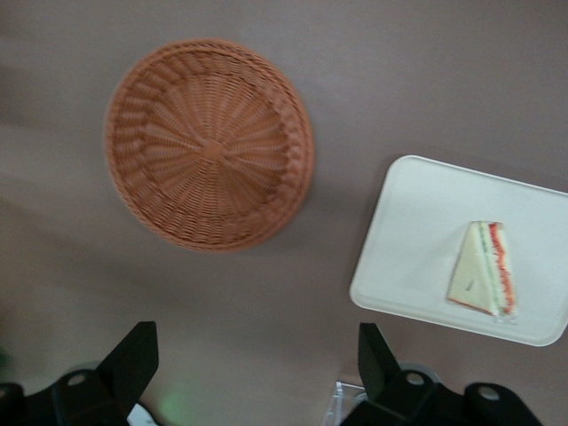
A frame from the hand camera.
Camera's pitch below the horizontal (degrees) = 74
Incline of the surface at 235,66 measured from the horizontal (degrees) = 66
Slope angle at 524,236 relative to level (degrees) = 0
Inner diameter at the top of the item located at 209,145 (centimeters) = 27.3
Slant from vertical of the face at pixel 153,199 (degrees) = 38
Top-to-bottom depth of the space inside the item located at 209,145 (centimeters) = 4.4
